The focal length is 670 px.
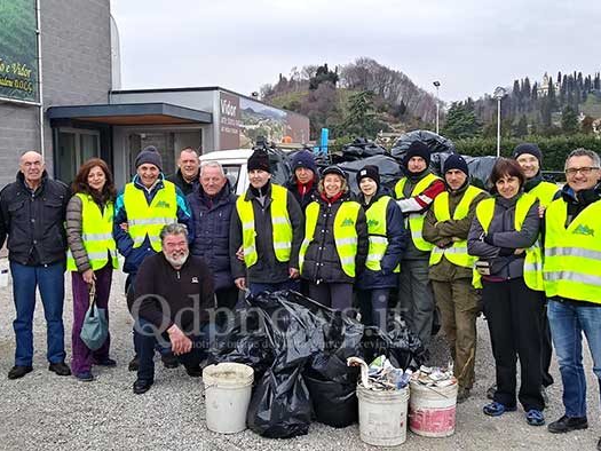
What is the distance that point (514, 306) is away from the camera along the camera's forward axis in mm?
4408

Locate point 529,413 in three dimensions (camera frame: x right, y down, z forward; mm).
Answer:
(1497, 1233, 4448)

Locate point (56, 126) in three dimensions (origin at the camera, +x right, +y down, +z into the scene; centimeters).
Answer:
(-539, -219, 1454)

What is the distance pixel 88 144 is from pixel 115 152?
3.70 ft

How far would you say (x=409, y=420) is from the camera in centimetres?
431

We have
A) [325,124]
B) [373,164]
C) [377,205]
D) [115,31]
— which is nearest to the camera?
[377,205]

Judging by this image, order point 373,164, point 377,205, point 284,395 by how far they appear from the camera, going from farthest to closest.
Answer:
point 373,164 → point 377,205 → point 284,395

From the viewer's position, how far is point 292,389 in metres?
4.24

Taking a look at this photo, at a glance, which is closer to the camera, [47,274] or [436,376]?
[436,376]

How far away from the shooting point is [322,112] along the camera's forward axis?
72745 mm

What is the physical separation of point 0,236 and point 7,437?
1700 mm

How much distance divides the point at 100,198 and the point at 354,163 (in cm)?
252

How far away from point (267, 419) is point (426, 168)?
2.27 meters

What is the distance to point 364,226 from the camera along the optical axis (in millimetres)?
4980

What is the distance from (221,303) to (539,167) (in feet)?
8.97

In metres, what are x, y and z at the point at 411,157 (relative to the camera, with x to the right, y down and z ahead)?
(0.85, -0.52, 5.15)

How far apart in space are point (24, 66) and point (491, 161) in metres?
10.9

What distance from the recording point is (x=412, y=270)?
5146mm

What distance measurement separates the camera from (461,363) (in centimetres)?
482

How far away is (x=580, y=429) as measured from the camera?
14.2 feet

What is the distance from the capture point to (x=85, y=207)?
5.14 metres

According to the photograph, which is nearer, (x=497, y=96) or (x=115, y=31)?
(x=115, y=31)
